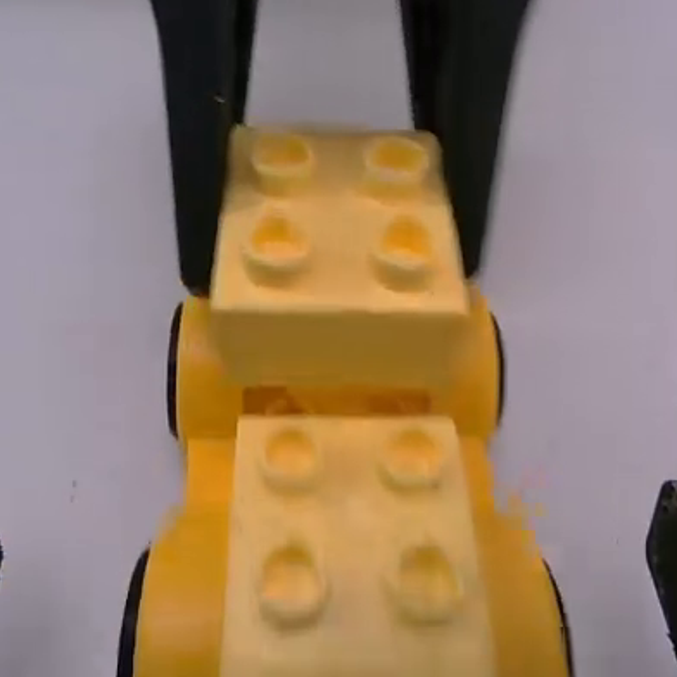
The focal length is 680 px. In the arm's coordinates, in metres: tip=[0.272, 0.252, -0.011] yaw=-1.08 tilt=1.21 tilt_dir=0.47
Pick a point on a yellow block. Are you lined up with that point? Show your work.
Yellow block: pixel (342, 339)
Spot straight below the gripper: (321, 523)
Error right in the picture ≈ 0.002 m
Error up in the picture ≈ 0.014 m
Picture right, in the arm's axes = (cos(yaw), sin(yaw)) = (cos(-1.08), sin(-1.08)) = (0.471, -0.882)
Picture up, in the arm's axes = (-sin(yaw), cos(yaw)) = (0.882, 0.471)
Move = error right · picture right + error up · picture up = 0.002 · (0.471, -0.882) + 0.014 · (0.882, 0.471) = (0.013, 0.005) m
New position = tip + move = (0.272, 0.252) + (0.013, 0.005) = (0.285, 0.257) m
Distance to move = √(0.013² + 0.005²) = 0.014 m
Lined up (within 0.02 m)? 0.014 < 0.02, so yes
